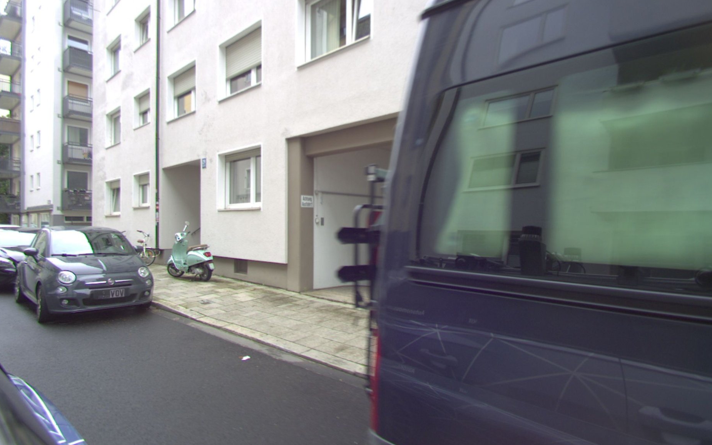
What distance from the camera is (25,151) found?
2818 cm

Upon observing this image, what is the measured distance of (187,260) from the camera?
9.84 metres

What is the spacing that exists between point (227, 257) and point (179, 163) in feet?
12.4

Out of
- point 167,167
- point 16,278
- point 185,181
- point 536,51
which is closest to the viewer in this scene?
point 536,51

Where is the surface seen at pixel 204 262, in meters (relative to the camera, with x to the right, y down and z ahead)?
(-3.53, 0.91, 8.92)

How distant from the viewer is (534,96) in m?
1.14

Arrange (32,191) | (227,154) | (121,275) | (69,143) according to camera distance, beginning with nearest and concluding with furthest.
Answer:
(121,275) → (227,154) → (69,143) → (32,191)

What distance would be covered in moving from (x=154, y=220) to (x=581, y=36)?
13891 mm

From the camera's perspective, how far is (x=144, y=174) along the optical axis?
1343 centimetres

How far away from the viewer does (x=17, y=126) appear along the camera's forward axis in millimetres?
27894

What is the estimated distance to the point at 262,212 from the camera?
8615mm

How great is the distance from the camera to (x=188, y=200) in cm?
1303

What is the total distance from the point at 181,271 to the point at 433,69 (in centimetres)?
962

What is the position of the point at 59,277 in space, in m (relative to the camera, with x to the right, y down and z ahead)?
(-4.58, 0.82, 5.85)

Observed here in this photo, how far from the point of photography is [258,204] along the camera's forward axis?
9102 millimetres

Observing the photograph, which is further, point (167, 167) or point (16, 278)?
point (167, 167)

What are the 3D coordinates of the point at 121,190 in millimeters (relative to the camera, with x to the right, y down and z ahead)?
(-10299, -1363, 16642)

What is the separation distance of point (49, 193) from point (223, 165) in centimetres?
2049

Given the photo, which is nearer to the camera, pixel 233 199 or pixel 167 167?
pixel 233 199

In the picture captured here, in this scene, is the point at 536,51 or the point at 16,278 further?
the point at 16,278

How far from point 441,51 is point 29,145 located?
1410 inches

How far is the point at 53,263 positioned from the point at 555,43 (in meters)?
7.26

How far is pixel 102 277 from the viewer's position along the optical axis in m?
6.02
